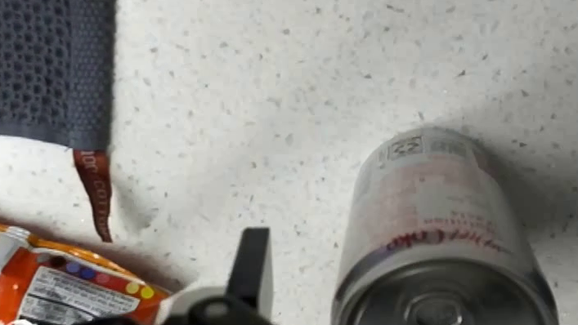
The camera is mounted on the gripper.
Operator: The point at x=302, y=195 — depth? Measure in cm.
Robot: 23.7 cm
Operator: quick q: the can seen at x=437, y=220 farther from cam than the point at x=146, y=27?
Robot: no
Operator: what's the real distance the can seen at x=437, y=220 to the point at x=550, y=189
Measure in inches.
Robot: 3.8 in
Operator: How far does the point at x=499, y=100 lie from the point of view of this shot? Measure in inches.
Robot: 8.4 in
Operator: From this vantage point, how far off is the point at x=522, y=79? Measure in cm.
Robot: 20.9 cm
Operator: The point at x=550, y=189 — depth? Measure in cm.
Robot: 21.9 cm
